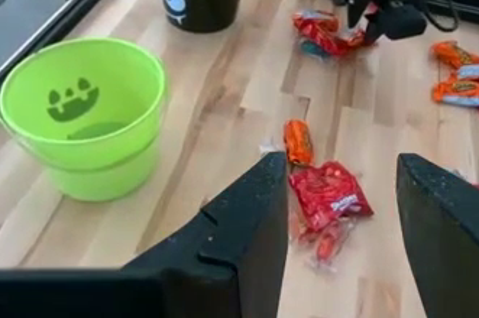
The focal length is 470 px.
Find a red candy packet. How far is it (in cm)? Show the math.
Pixel: (329, 192)
Edges: (299, 204), (357, 185)
Size in pixels = √((357 − 299)² + (204 − 185)²) = 61 px
Real size ≈ 6.8 cm
Depth = focal length × real size ÷ size in pixels = 470 × 6.8 ÷ 61 = 52.4 cm
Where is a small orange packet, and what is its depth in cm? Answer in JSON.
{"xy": [300, 151], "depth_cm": 54.9}
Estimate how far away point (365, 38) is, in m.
0.711
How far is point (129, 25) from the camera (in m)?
0.702
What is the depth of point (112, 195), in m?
0.483
